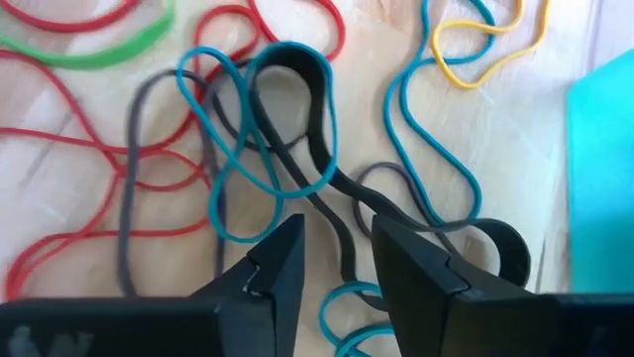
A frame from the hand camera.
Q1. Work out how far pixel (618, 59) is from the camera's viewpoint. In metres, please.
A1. 0.15 metres

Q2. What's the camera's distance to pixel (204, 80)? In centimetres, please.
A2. 12 centimetres

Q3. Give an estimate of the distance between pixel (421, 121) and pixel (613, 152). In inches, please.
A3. 4 inches

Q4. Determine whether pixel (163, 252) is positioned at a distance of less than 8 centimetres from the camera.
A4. No

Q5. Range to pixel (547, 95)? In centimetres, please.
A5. 17 centimetres

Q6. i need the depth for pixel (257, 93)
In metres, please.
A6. 0.13 metres

